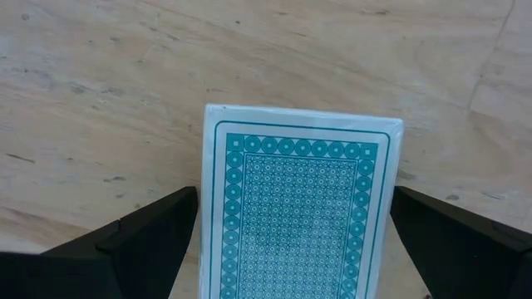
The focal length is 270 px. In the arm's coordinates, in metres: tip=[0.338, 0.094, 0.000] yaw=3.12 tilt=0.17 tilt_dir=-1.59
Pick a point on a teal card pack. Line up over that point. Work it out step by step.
Teal card pack: at (300, 164)
Spot straight below the gripper: (293, 196)
Offset right in the image ~ 0.001 m
Offset up in the image ~ 0.017 m
Image right, in the arm's axes = (cos(yaw), sin(yaw)) = (cos(3.12), sin(3.12)) = (-1.000, 0.022)
Image up, in the arm's axes = (-sin(yaw), cos(yaw)) = (-0.022, -1.000)
Move = offset right * image right + offset up * image up = 0.001 * (-1.000, 0.022) + 0.017 * (-0.022, -1.000) = (-0.001, -0.017) m
Target = tip + move = (0.338, 0.094) + (-0.001, -0.017) = (0.337, 0.077) m
Length of the move = sqrt((-0.001)**2 + (-0.017)**2) = 0.017 m
Lined up before moving (within 0.02 m)? 0.017 < 0.02, so yes
